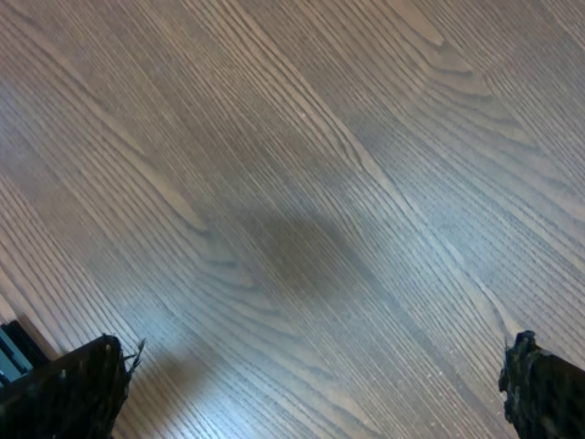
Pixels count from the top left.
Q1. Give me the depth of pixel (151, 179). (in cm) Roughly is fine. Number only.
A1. 39

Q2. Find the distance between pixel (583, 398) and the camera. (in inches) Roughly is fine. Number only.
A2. 3

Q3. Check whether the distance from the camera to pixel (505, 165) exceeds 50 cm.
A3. no

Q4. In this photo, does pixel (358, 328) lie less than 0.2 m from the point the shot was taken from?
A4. no

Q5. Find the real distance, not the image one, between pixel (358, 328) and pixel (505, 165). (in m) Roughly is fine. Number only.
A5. 0.21

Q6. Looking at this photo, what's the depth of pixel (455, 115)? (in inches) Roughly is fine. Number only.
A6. 14

